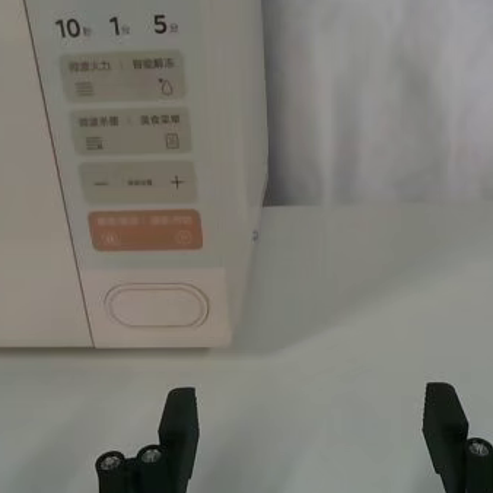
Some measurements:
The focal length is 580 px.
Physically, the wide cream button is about 56 mm in length.
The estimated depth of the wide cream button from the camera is 315 mm.
